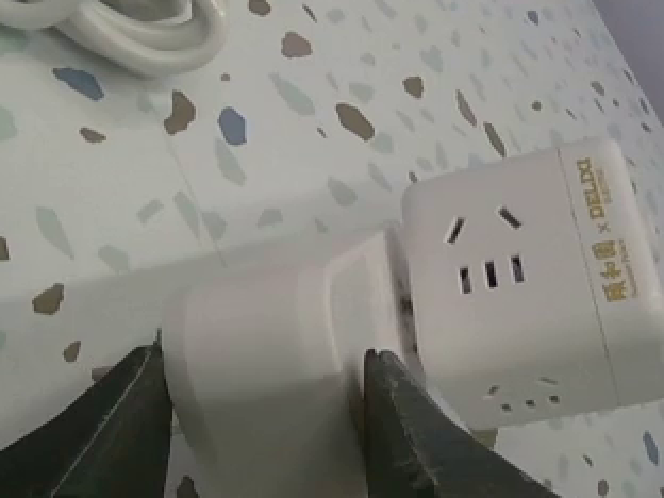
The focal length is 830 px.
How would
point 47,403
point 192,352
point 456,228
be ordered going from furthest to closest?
point 456,228 > point 47,403 > point 192,352

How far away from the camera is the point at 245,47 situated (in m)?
0.302

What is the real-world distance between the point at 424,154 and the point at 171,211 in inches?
5.99

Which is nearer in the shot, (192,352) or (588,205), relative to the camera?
(192,352)

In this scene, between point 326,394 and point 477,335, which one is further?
point 477,335

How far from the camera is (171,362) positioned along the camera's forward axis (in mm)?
139

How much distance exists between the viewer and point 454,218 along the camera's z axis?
0.213 m

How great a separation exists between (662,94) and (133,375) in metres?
0.646

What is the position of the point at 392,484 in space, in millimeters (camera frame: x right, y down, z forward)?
(7, 28, 100)

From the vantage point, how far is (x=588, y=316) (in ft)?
0.626

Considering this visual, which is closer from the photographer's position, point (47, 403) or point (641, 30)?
point (47, 403)

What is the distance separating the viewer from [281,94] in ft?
1.005

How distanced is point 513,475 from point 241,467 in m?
0.064

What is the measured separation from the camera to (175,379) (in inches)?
5.45

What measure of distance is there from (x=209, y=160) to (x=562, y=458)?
18.6cm

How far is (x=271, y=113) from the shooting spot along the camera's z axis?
0.296m

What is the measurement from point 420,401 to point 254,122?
18.7 centimetres

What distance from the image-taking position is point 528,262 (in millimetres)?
201

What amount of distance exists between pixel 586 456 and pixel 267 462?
24.0 centimetres

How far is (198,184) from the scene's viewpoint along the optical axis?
255mm

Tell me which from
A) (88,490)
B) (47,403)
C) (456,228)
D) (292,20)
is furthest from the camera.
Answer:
(292,20)

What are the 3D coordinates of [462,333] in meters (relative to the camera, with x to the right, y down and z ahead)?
(0.030, 0.020, 0.195)

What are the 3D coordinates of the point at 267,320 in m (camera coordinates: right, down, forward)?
(-0.011, 0.012, 0.139)
